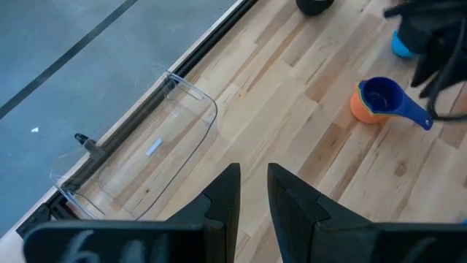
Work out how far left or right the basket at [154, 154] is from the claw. Approximately 6.9 in to the left.
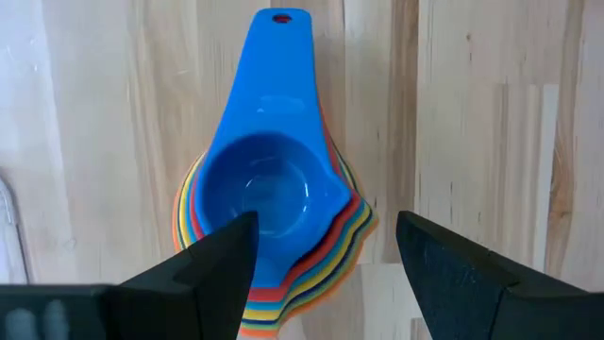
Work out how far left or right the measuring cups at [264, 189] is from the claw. Approximately 1.0 in to the left.
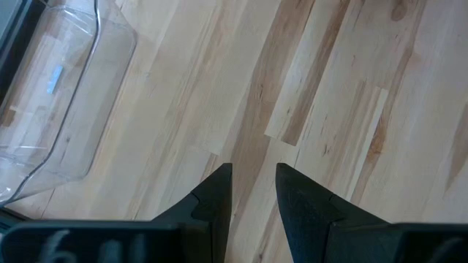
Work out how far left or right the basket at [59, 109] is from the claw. Approximately 10.1 in to the left.
